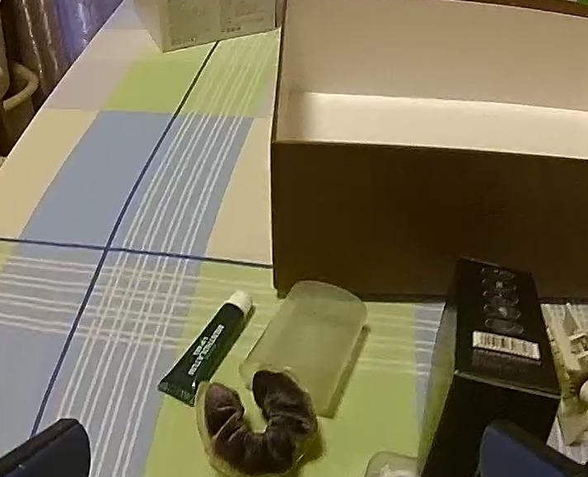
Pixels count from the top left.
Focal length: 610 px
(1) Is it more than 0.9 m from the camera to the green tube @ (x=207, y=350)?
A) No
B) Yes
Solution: A
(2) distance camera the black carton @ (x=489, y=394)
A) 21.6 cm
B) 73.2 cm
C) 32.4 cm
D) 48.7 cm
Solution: A
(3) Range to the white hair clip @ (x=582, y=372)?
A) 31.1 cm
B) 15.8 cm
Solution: A
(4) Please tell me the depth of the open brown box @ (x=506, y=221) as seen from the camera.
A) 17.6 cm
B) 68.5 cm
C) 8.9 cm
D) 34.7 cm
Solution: D
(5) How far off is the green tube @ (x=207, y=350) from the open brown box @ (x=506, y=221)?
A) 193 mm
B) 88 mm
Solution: A
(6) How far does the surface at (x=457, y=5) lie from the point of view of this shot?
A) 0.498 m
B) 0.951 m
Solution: A
